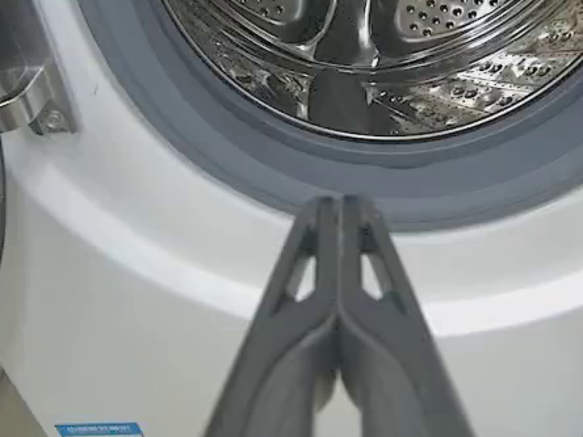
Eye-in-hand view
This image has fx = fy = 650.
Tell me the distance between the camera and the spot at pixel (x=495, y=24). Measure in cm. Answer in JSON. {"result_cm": 70.5}
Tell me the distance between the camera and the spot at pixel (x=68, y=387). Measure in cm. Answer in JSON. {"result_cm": 51.3}
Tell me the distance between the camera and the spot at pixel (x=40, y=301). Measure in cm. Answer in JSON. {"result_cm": 44.8}
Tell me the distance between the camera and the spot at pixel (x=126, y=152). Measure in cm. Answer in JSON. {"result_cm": 39.0}
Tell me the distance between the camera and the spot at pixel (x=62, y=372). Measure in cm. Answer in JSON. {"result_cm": 49.9}
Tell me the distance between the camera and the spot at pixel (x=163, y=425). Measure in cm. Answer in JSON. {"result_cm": 54.4}
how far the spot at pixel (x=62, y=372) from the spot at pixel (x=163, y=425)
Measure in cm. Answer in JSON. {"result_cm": 9.6}
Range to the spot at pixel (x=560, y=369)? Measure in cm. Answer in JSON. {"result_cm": 46.9}
